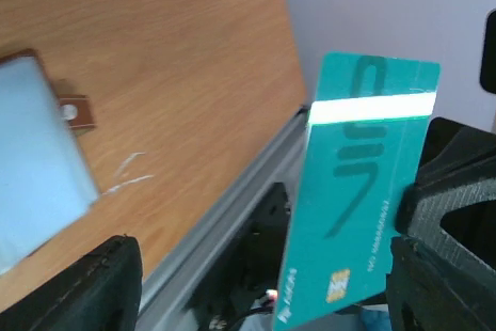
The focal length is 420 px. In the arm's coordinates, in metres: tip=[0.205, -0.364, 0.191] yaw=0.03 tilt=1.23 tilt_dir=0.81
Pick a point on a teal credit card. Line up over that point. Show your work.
Teal credit card: pixel (372, 107)
Where the gripper would land: left of the image
Gap right in the image ≈ 0.027 m
Gap up in the image ≈ 0.041 m
Image right, in the arm's axes = (cos(yaw), sin(yaw)) = (cos(0.03), sin(0.03)) = (1.000, 0.030)
Image up, in the arm's axes = (-sin(yaw), cos(yaw)) = (-0.030, 1.000)
Move = gap right × image right + gap up × image up = 0.027 × (1.000, 0.030) + 0.041 × (-0.030, 1.000) = (0.026, 0.042) m
Target = tip + move = (0.205, -0.364) + (0.026, 0.042) = (0.231, -0.322) m
Length of the move = √(0.026² + 0.042²) = 0.049 m
Lined up before the move (within 0.02 m)? 0.049 ≥ 0.02, so no
